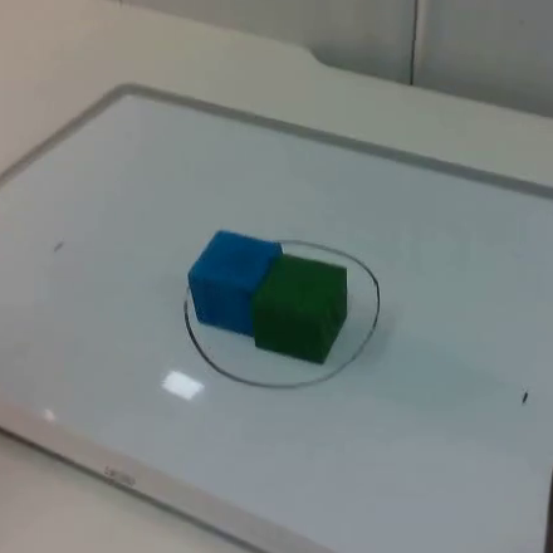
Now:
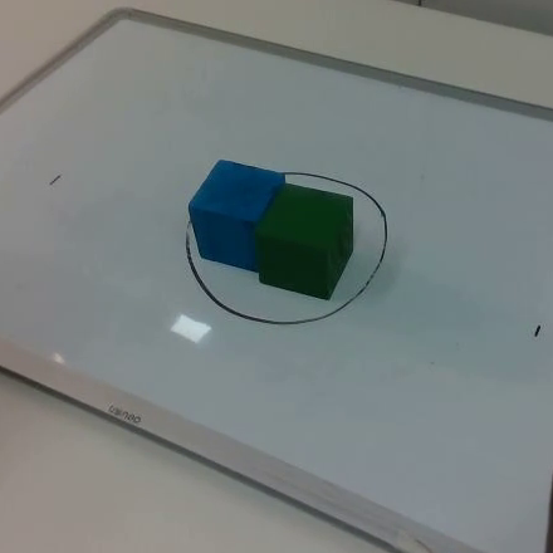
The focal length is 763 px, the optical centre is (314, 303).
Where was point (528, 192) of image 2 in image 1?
[515, 264]
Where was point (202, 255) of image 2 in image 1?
[200, 321]
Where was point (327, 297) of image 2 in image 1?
[321, 362]
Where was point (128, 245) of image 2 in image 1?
[128, 310]
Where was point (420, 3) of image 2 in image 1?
[412, 81]
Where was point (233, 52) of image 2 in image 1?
[234, 127]
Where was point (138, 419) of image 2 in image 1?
[133, 480]
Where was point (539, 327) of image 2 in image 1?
[527, 394]
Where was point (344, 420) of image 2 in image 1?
[336, 484]
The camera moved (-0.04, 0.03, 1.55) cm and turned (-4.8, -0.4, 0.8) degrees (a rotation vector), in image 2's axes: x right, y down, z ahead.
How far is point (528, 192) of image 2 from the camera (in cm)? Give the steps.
In image 1: (515, 264)
Lens distortion: small
Corrected for the turn = (515, 264) rotated by (4.8, 0.4, -0.8) degrees = (521, 196)
Shift in x = 521 - 528 = -7 px, too small to triangulate
Depth: about 55.3 cm
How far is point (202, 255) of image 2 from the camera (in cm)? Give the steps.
In image 1: (200, 321)
Lens distortion: small
Corrected for the turn = (200, 321) rotated by (4.8, 0.4, -0.8) degrees = (205, 259)
Shift in y = 259 - 255 = 4 px, too small to triangulate
Depth: about 51.9 cm
